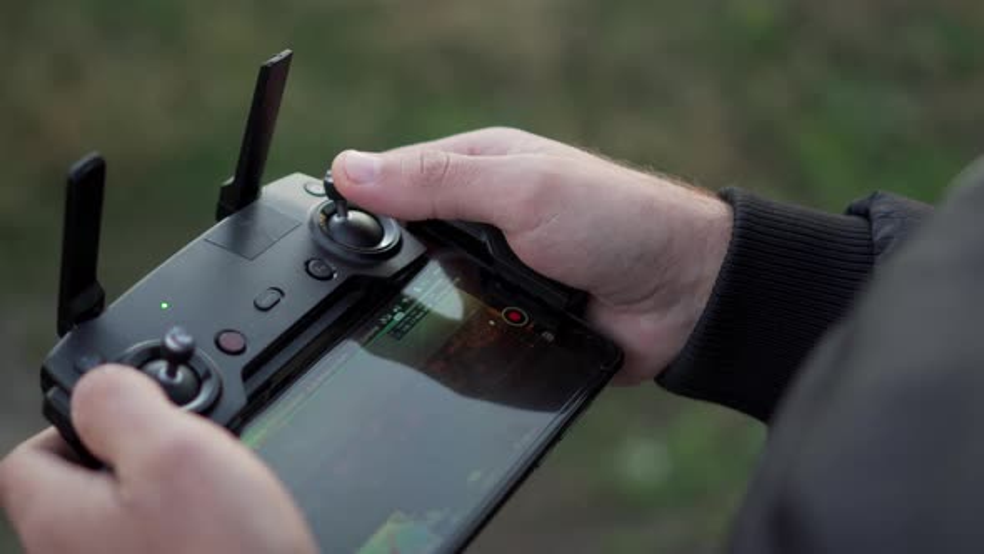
In terms of depth, which comes first from the camera: pixel 941,441 or the drone remote controller @ 242,281?
A) the drone remote controller @ 242,281
B) pixel 941,441
Answer:
B)
More than 40in between the camera and the control stick @ 175,367?
A) Yes
B) No
Answer:
B)
Is pixel 264,424 out past 30in from the camera?
A) No
B) Yes
Answer:
A)
